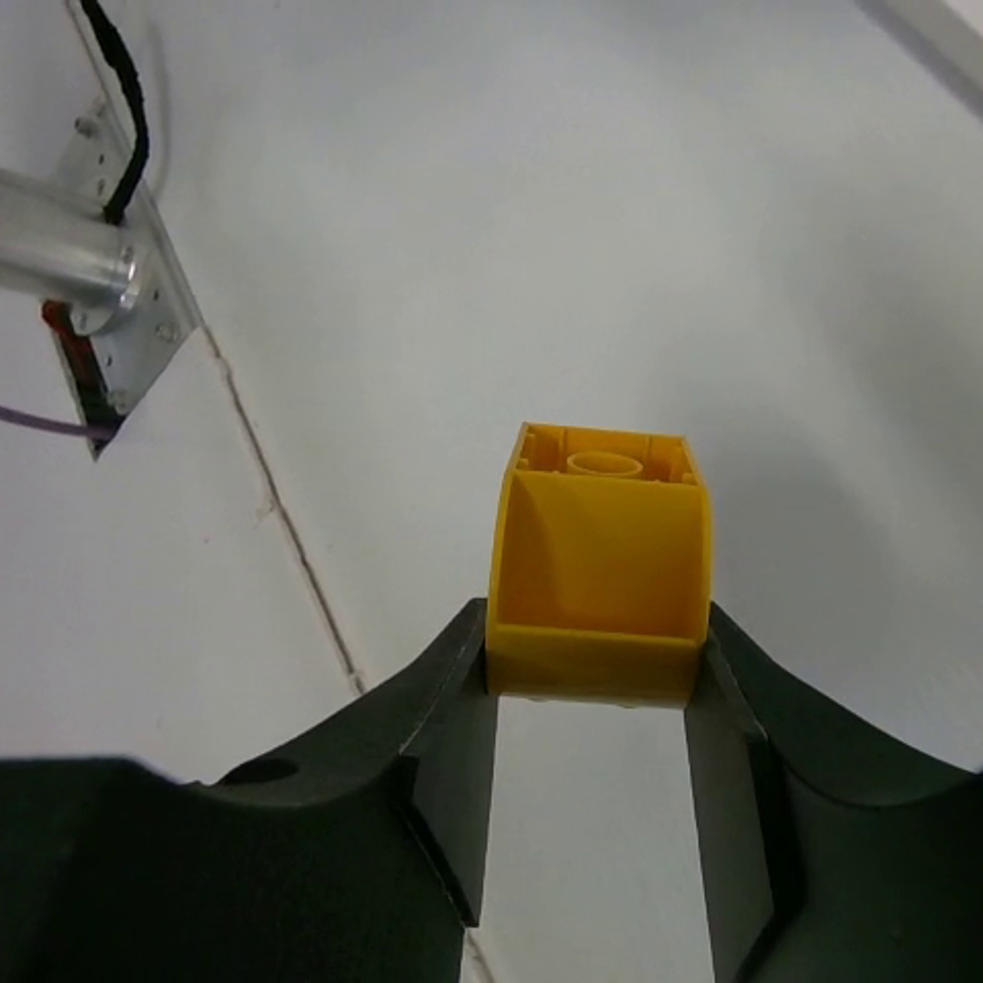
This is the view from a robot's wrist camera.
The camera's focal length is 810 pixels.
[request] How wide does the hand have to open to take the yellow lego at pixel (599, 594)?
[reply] Best guess: 32 mm.
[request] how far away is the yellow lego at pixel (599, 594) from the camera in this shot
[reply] Its depth is about 119 mm.
